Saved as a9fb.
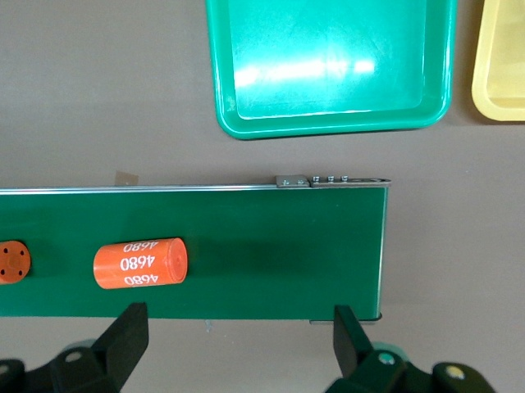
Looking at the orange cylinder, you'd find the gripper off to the right in this shot.
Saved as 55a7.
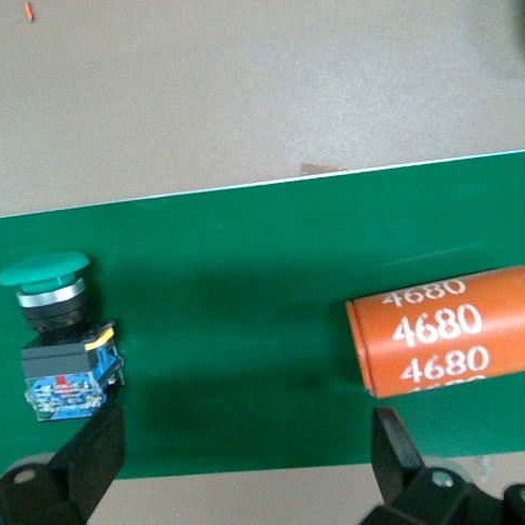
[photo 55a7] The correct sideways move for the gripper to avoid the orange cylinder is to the left.
